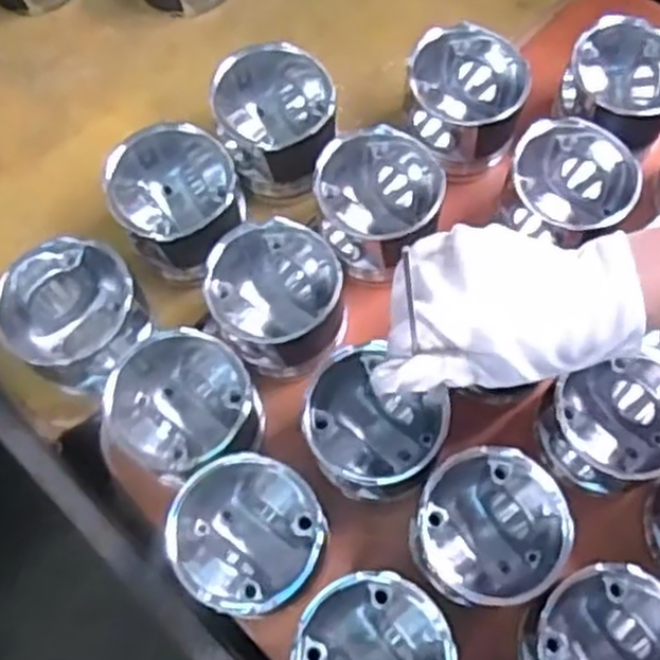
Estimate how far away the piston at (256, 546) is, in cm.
54.0
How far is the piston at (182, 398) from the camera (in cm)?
57.4
